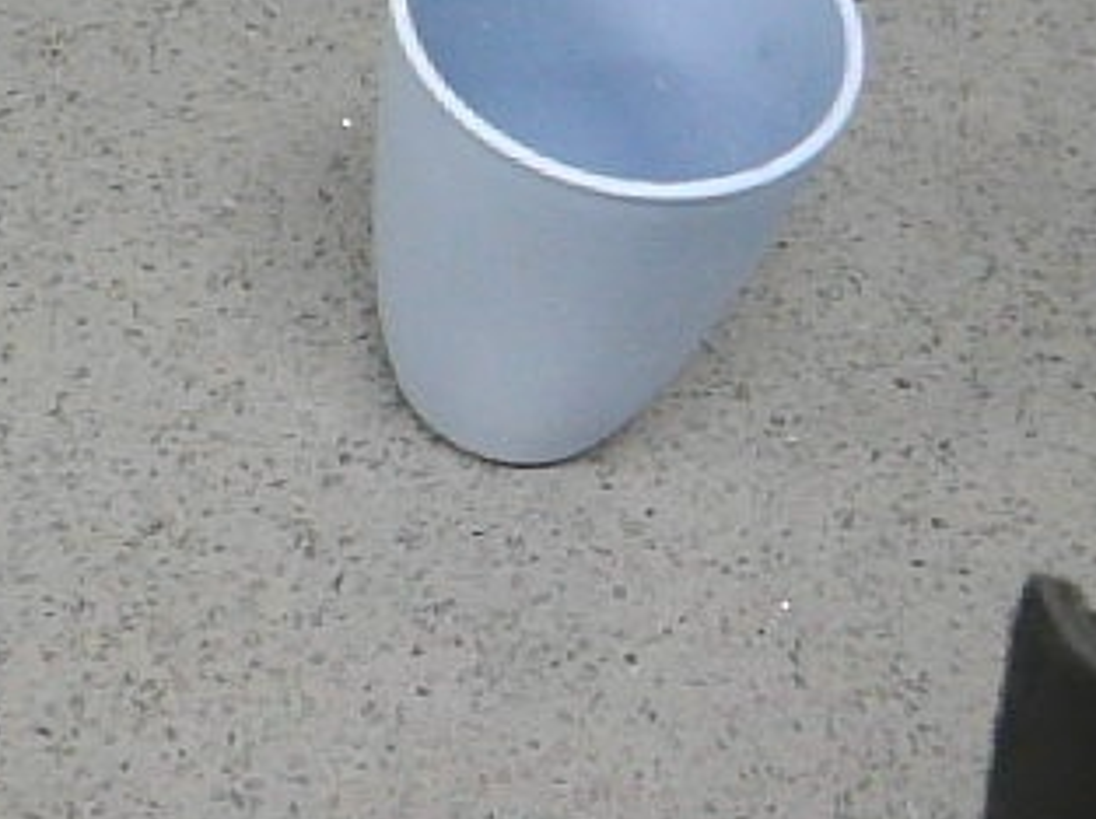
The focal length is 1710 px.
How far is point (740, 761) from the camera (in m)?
0.318
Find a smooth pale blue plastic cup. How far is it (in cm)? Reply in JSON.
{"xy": [621, 43], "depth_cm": 32.7}
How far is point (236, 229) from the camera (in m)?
0.368
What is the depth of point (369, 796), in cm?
30.3
